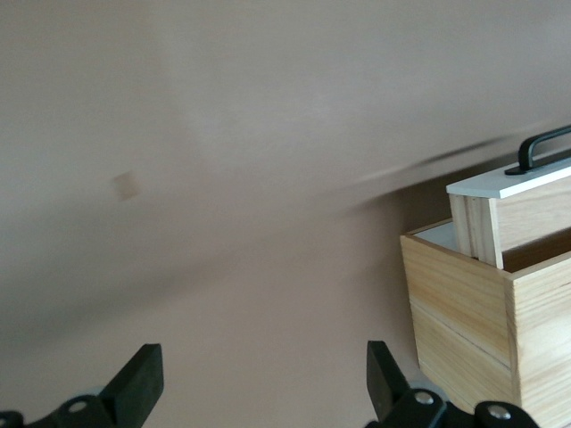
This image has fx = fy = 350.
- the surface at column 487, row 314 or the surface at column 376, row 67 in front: the surface at column 487, row 314
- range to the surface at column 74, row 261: 0.416 m
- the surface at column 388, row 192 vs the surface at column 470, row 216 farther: the surface at column 388, row 192
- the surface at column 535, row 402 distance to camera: 0.401 m
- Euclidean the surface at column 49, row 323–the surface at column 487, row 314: 0.530 m
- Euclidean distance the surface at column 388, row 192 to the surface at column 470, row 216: 0.137 m
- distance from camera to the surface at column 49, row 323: 0.421 m
